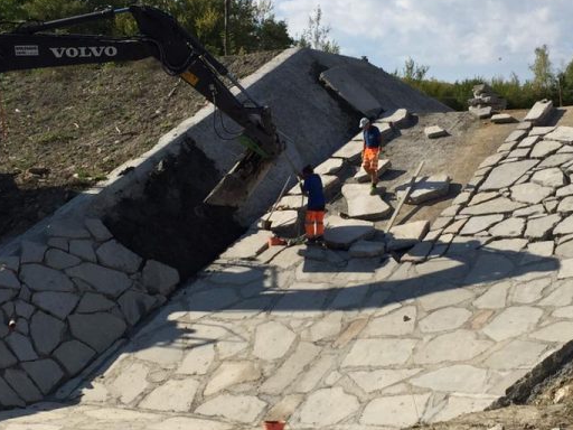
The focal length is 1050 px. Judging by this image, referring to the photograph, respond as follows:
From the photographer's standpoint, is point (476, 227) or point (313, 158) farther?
point (313, 158)

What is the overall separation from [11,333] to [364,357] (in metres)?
3.77

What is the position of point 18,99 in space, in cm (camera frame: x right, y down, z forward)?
(-459, -198, 1789)

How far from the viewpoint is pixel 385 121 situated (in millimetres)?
16293

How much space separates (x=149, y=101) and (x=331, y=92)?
3014 mm

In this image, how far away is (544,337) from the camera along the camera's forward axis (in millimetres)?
9772

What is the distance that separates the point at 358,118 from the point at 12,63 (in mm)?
6366

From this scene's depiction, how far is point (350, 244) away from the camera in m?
12.6

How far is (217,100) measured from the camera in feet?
41.8

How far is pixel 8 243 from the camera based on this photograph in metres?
12.3

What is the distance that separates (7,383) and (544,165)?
24.2 ft

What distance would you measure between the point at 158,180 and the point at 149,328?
260 centimetres

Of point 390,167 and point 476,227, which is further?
point 390,167

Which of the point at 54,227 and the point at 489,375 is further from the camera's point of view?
the point at 54,227

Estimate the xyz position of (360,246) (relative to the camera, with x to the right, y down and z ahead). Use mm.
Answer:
(878, 376, 12462)

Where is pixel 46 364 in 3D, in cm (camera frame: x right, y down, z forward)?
(-255, 158, 1113)

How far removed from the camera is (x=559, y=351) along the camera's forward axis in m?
7.53

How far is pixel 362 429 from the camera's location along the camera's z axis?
877cm

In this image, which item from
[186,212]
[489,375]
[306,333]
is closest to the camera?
[489,375]

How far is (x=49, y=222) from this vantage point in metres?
12.7

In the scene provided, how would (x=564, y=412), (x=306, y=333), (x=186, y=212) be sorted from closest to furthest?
(x=564, y=412) < (x=306, y=333) < (x=186, y=212)

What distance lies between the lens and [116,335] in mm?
11800

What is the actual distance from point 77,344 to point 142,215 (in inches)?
91.5
